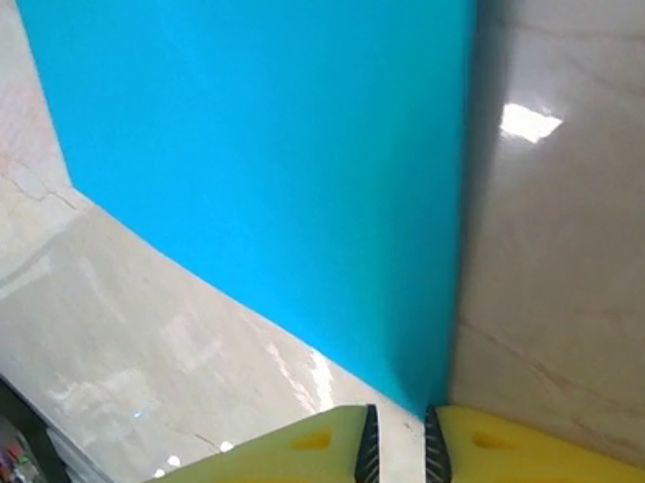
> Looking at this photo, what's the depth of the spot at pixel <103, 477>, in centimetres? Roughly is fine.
29 centimetres
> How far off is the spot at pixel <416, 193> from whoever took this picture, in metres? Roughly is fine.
0.07 metres
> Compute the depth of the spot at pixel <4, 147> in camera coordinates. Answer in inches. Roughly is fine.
7 inches
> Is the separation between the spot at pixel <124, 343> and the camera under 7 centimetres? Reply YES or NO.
NO
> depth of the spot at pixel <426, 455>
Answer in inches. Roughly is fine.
4 inches
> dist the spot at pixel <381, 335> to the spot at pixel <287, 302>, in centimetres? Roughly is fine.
2 centimetres
